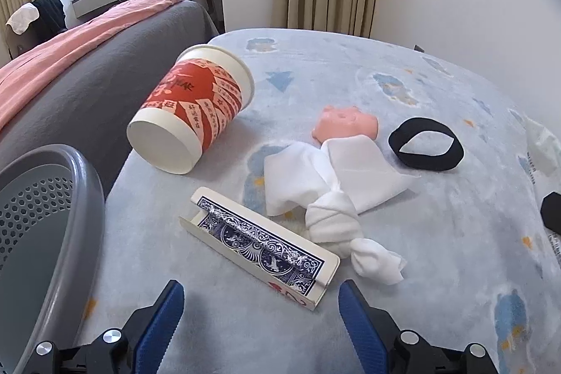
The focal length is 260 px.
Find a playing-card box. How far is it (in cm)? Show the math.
Location: (260, 247)
Edges: (244, 269), (271, 220)
Apparent span = √((271 − 244)² + (269 − 220)²) = 56 px
True span ≈ 2.8 cm
Depth = focal length × true span ÷ apparent span = 260 × 2.8 ÷ 56 = 13.0 cm
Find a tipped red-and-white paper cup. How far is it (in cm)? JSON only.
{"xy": [189, 108], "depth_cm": 13.8}
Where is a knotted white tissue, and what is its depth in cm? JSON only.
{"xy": [326, 191], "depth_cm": 12.4}
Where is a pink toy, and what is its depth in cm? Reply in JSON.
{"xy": [345, 123], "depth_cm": 16.4}
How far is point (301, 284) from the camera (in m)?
0.116
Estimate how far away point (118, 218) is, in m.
0.153
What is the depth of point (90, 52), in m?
0.364
